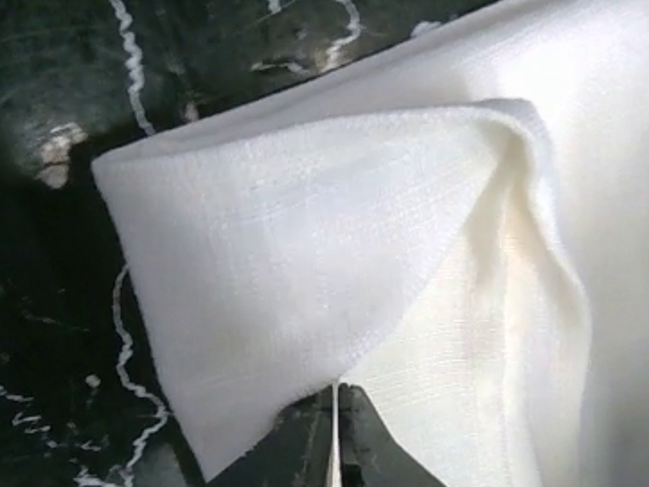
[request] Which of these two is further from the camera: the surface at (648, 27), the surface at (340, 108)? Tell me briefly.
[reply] Probably the surface at (648, 27).
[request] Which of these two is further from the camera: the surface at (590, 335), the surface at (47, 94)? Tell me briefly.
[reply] Probably the surface at (590, 335).
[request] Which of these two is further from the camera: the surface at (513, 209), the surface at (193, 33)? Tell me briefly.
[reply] Probably the surface at (513, 209).
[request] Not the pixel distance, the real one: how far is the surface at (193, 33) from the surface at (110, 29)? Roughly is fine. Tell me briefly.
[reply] Close to 15 millimeters.
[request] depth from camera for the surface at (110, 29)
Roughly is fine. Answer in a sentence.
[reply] It's about 127 millimeters away.
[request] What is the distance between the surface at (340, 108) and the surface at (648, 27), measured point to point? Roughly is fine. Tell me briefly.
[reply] Looks like 87 millimeters.
